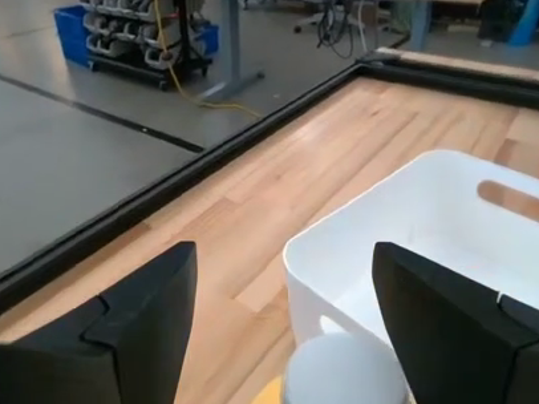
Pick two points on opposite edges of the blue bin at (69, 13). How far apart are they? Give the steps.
Actual span ≈ 43.7 cm
Edge pixels: (69, 7), (72, 60)
Span in pixels = sqrt((72 - 69)^2 + (60 - 7)^2) = 53 px
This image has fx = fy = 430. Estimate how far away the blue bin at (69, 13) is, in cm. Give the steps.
Distance = focal length * actual span / span in pixels = 430 * 43.7 / 53 = 354.5 cm
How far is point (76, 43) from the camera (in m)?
3.554
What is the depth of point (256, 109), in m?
2.778
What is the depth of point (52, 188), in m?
2.049
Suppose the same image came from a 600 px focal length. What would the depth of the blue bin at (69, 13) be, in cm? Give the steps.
Distance = focal length * actual span / span in pixels = 600 * 43.7 / 53 = 494.7 cm
